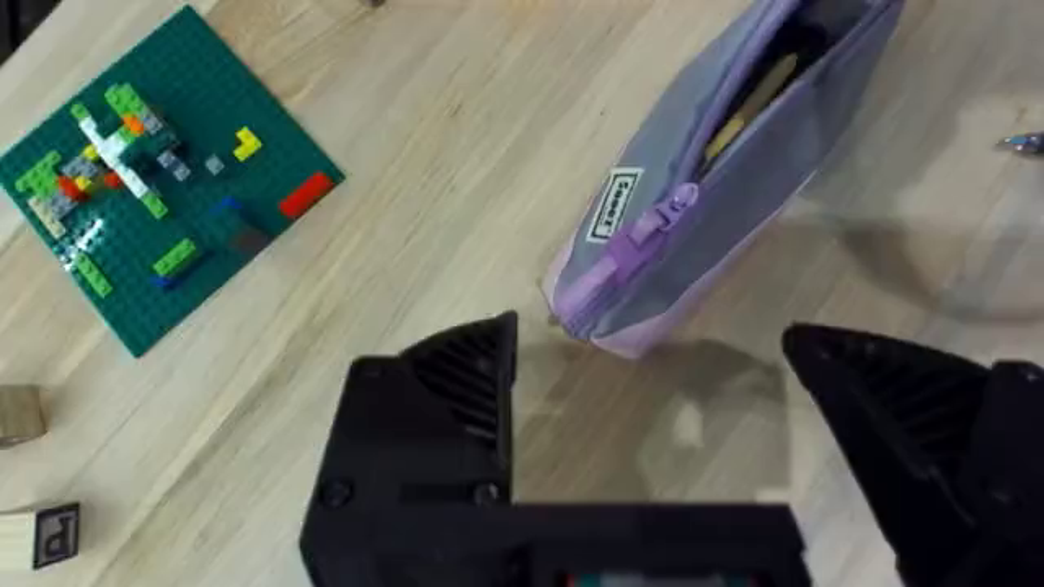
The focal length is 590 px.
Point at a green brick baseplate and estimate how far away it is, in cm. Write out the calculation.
Location: (155, 181)
Opposite edges: (60, 265), (263, 86)
Apparent span = √((263 − 60)² + (265 − 86)²) = 271 px
True span ≈ 16.1 cm
Depth = focal length × true span / apparent span = 590 × 16.1 / 271 = 35.1 cm
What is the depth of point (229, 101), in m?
0.367
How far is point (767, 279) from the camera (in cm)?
33.4
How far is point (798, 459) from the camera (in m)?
0.316
